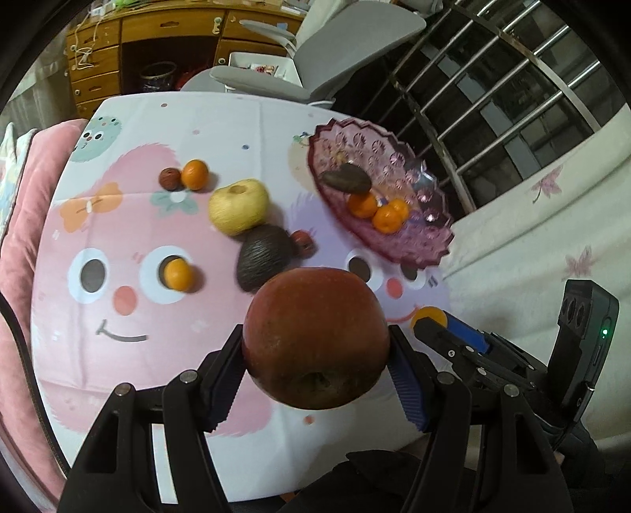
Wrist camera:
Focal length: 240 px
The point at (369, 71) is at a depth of 0.68 m.
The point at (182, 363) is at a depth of 0.22 m.
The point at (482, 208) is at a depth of 0.32 m.
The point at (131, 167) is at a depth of 0.25 m.
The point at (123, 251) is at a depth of 0.22 m.
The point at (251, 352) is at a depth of 0.09 m.
